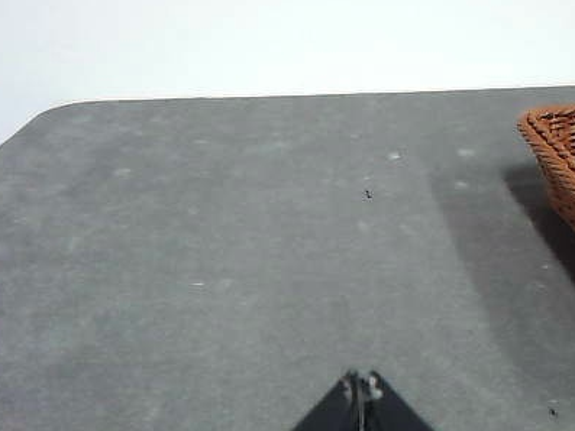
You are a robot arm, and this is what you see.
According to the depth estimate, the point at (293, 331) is 36.4 cm from the camera.
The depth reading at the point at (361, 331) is 36.0 cm.
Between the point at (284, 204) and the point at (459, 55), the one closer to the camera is the point at (284, 204).
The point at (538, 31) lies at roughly 72.8 cm from the camera.
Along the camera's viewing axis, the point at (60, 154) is 64.4 cm out.
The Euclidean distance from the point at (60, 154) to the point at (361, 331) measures 39.6 cm.
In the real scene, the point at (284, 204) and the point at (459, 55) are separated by 35.0 cm, point to point.
